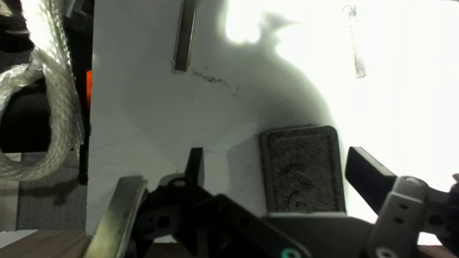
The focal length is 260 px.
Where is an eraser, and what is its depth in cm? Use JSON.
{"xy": [303, 161], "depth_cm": 17.6}
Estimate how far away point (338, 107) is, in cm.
20.8
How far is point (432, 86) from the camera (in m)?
0.21
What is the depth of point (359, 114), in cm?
20.7
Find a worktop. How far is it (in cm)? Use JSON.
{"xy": [161, 118], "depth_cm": 20.7}
